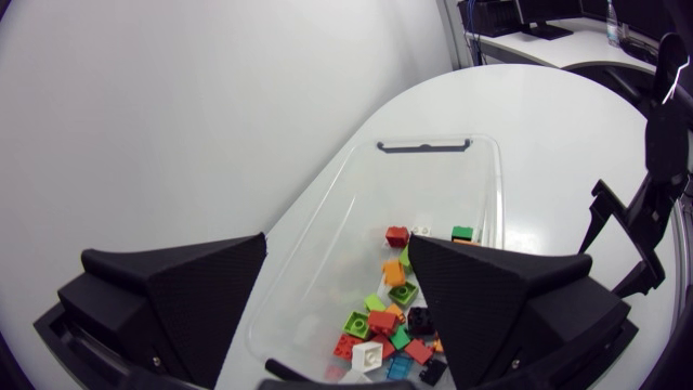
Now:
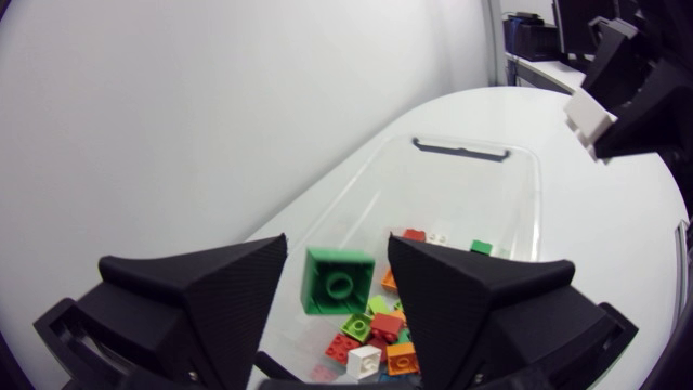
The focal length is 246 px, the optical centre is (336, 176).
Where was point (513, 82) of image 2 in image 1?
[479, 61]
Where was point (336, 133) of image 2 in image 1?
[310, 146]
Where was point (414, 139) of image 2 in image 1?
[378, 144]
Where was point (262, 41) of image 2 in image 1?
[224, 72]
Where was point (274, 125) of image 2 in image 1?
[250, 149]
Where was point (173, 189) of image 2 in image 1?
[168, 227]
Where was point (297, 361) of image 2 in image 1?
[308, 363]
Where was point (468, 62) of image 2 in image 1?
[429, 49]
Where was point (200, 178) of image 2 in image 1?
[191, 212]
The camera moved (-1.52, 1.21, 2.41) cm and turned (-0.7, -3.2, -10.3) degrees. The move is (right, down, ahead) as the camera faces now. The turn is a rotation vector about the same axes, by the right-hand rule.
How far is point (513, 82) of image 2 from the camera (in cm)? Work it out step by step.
In image 1: (479, 61)
Lens distortion: too large to triangulate
Estimated depth ≈ 104.5 cm
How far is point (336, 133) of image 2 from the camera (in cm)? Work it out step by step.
In image 1: (310, 146)
Lens distortion: small
Without the rotation = (310, 146) rotated by (0.7, 3.2, 10.3) degrees = (330, 140)
Shift in y = 140 − 133 = 7 px, too small to triangulate
Estimated depth ≈ 58.7 cm
